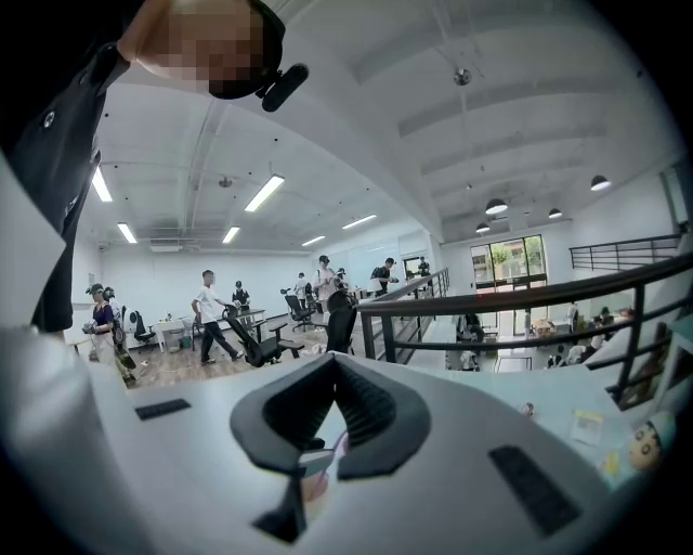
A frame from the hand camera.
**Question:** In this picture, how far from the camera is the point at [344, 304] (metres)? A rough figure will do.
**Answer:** The range from the camera to the point at [344, 304] is 1.3 metres.

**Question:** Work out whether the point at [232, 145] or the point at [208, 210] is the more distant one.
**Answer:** Seen from the camera, of the point at [232, 145] and the point at [208, 210] the further one is the point at [208, 210].

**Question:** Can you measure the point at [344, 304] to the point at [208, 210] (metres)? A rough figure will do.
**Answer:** The estimated distance from the point at [208, 210] to the point at [344, 304] is 4.9 metres.

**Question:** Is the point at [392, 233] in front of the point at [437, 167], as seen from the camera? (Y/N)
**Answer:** N.

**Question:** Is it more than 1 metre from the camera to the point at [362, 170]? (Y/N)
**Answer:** Y.

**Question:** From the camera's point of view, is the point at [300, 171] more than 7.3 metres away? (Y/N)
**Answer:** N.

